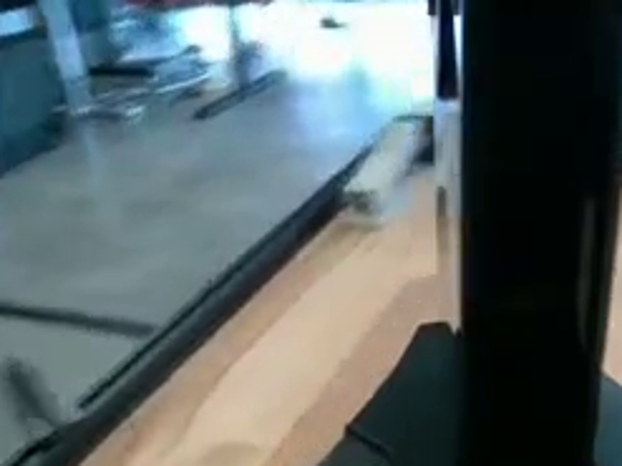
Prompt: In the actual world, point [235, 6] is how far from point [180, 220]?
a: 1.04 metres
b: 2.18 metres
Response: b: 2.18 metres

Prompt: I need the actual distance from point [338, 253] to point [479, 74], not the on-screen one.
a: 0.56 metres
b: 1.15 metres
Response: a: 0.56 metres

Prompt: Tell me how far into the scene point [479, 74] sits, measured from the camera.
a: 0.11 metres
b: 0.06 metres
Response: b: 0.06 metres

Prompt: Now find how far point [195, 175] is from point [431, 348].
a: 3.45 metres
b: 16.81 metres
c: 9.92 metres
d: 5.85 metres
Response: a: 3.45 metres

Prompt: Could you estimate how far point [338, 253] is from the camera?
a: 0.62 metres
b: 1.03 metres
Response: a: 0.62 metres

Prompt: Which is more close to camera, point [162, 185] or point [431, 348]?
a: point [162, 185]
b: point [431, 348]
Response: b: point [431, 348]

